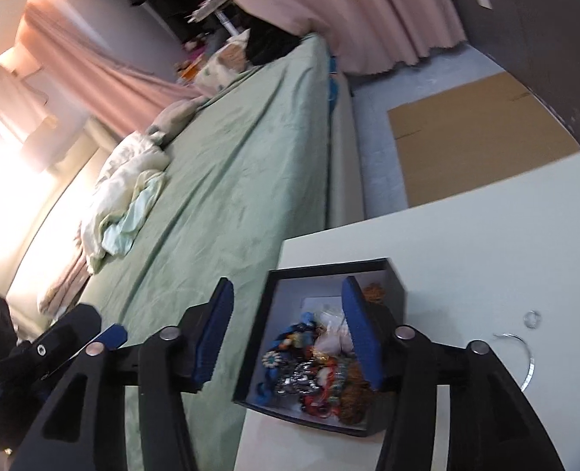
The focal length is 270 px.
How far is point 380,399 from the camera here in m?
0.123

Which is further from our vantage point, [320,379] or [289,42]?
[289,42]

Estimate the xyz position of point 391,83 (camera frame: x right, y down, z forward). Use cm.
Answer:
(57.4, -83.5, 122.3)

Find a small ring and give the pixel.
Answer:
(533,319)

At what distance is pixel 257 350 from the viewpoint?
19.5cm

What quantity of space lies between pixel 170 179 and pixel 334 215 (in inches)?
26.33

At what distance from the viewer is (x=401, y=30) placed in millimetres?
975

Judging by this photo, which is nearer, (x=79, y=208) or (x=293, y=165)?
(x=293, y=165)

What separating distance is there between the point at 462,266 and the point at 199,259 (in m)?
0.379

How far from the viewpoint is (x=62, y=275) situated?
3.085 ft

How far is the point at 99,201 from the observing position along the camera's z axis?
2.765 ft

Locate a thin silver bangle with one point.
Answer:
(525, 360)

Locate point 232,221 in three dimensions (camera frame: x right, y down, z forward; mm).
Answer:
(-95, -22, 433)

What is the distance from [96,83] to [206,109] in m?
1.162

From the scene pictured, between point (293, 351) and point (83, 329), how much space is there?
0.482 ft

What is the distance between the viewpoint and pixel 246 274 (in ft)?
1.103

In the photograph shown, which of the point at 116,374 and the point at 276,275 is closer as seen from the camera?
the point at 116,374

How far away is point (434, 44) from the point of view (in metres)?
1.017

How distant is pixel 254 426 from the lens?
7.91 inches
